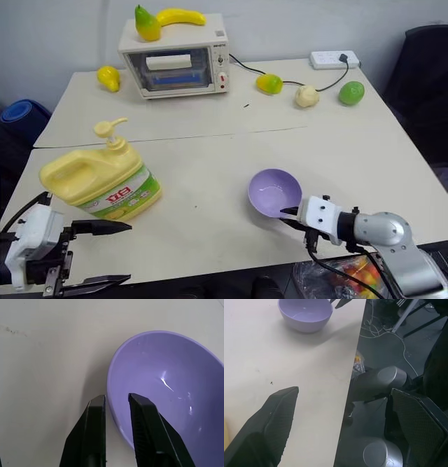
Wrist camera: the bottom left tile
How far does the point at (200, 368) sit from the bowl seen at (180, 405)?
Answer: Roughly 0.05 meters in a straight line.
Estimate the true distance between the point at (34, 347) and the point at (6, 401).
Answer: About 0.07 meters.
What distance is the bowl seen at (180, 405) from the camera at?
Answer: About 0.19 meters.
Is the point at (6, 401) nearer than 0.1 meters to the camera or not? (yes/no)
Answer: no
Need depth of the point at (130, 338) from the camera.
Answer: 0.15 meters or so.
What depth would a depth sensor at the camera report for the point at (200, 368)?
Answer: About 0.19 meters.
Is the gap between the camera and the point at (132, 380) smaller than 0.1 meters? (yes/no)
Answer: no
